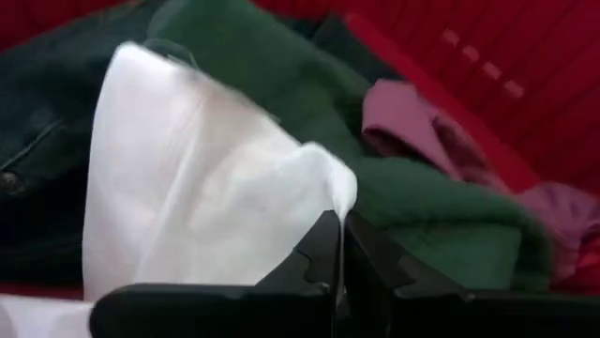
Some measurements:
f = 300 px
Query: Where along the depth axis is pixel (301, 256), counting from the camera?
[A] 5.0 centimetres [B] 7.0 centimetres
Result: [B]
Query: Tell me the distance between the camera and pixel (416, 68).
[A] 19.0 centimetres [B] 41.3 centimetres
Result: [B]
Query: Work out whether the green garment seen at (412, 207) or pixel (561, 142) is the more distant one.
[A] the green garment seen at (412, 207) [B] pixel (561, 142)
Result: [B]
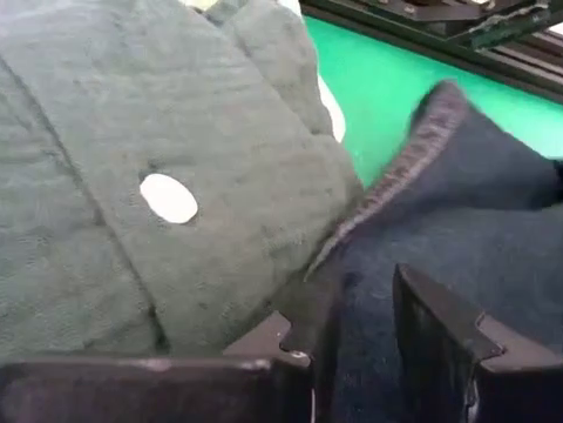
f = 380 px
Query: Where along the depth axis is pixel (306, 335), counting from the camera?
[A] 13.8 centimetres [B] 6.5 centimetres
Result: [B]
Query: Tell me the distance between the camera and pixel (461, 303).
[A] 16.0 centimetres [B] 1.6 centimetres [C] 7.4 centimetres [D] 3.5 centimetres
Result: [C]
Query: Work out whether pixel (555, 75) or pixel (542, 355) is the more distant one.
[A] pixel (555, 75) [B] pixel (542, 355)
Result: [A]
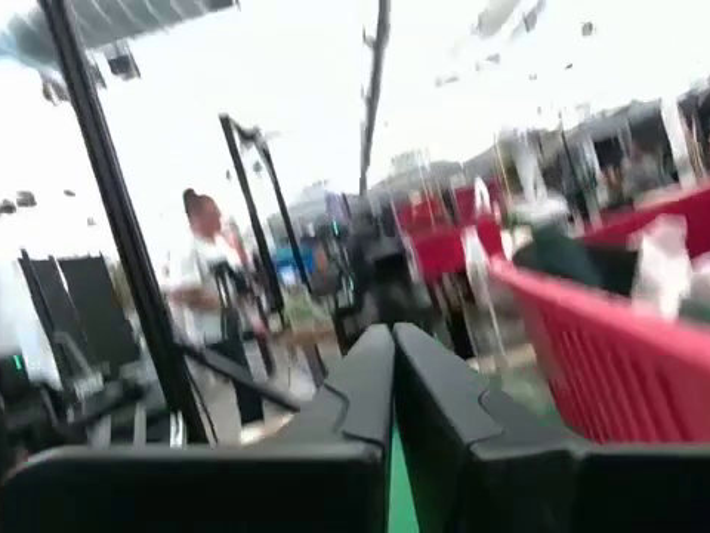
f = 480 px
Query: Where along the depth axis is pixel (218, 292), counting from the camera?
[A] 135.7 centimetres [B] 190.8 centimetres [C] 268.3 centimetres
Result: [C]
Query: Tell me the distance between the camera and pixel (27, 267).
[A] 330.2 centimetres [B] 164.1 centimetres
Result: [A]
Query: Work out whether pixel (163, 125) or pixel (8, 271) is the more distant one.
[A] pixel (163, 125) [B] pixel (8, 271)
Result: [A]
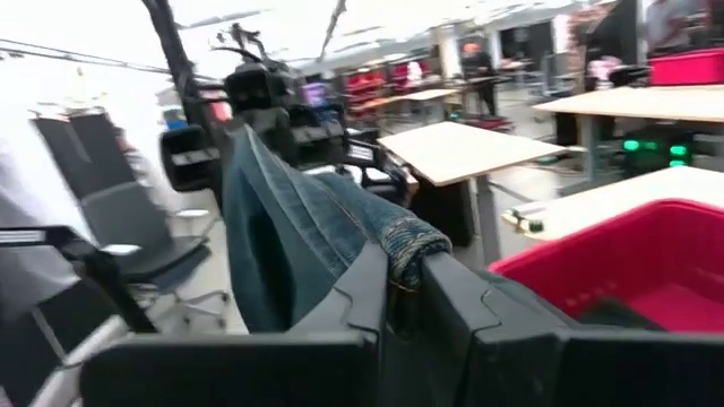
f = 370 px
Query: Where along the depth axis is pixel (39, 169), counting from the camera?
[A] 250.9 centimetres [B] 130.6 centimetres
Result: [A]
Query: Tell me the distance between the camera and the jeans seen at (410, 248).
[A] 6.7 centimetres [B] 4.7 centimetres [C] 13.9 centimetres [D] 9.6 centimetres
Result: [D]
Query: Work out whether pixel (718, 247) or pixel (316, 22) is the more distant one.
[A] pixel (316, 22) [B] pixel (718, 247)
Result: [A]
